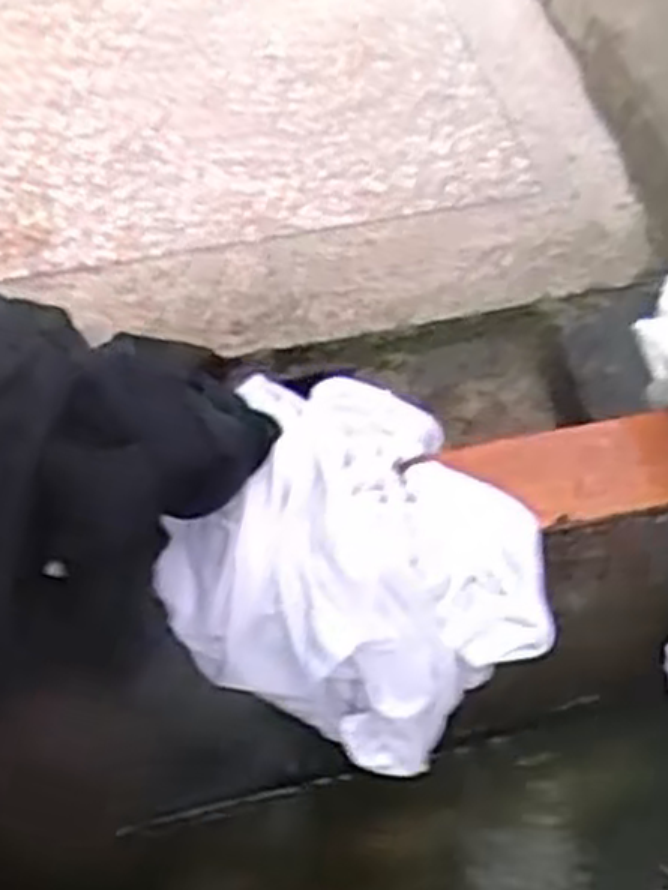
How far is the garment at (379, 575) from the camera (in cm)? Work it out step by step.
Edges: (247, 480), (548, 652)
Physical size ≈ 16.0 cm
Apparent size = √((548 - 247)² + (652 - 480)²) = 347 px
Focal length ≈ 1190 px
Distance = focal length × physical size / apparent size = 1190 × 16.0 / 347 = 54.9 cm
